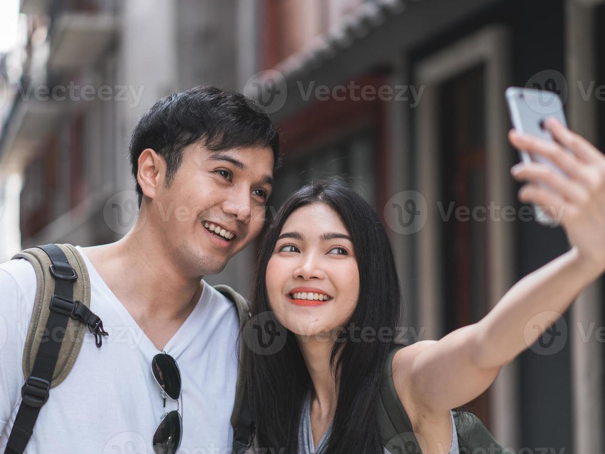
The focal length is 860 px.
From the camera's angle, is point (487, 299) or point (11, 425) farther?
point (487, 299)

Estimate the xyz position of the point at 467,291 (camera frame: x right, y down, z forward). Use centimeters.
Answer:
(153, 60, 794)

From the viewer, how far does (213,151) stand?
9.47ft

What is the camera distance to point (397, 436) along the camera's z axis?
8.15ft

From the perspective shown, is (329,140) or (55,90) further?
(55,90)

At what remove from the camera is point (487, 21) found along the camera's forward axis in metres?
7.26

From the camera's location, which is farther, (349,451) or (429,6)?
(429,6)

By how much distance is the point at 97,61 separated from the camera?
19083 millimetres

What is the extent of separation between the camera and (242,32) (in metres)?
12.1

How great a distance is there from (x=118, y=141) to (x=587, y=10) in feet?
39.2

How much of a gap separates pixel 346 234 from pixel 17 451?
3.82 ft

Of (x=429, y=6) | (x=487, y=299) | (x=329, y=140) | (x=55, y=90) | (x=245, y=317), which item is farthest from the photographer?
(x=55, y=90)

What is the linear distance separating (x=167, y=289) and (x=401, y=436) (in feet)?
3.11

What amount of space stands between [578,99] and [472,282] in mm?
2310

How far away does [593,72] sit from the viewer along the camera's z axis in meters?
6.11

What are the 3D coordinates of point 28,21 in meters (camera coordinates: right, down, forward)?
(-9.52, -7.13, 29.87)

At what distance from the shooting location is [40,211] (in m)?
28.1

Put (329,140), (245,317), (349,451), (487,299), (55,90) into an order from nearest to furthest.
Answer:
(349,451)
(245,317)
(487,299)
(329,140)
(55,90)

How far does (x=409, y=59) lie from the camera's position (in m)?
8.61

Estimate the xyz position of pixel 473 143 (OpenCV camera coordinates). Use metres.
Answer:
(1.57, -0.77, 7.89)

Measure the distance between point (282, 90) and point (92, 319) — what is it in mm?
6204

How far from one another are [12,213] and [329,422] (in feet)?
125

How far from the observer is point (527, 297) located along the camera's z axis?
1.82m
